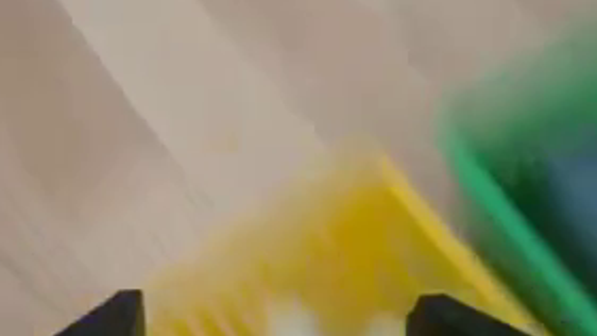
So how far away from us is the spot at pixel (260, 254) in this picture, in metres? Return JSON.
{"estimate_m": 0.241}
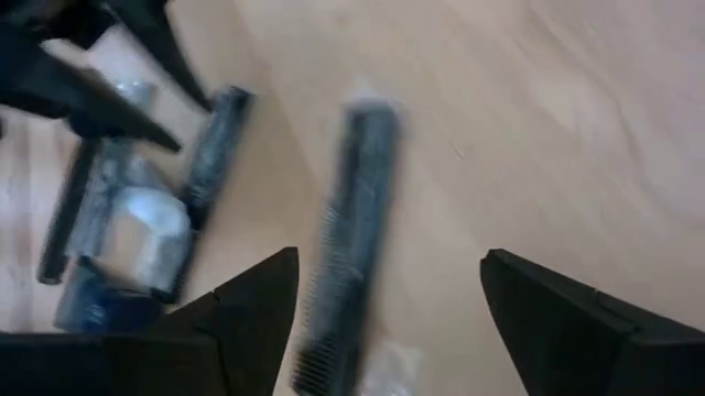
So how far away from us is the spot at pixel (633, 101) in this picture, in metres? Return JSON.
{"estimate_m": 0.127}
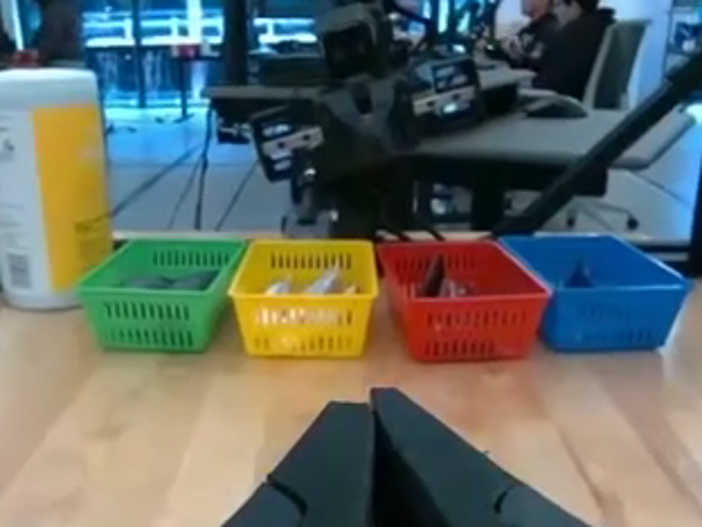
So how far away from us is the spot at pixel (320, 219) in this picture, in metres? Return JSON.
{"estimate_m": 0.782}
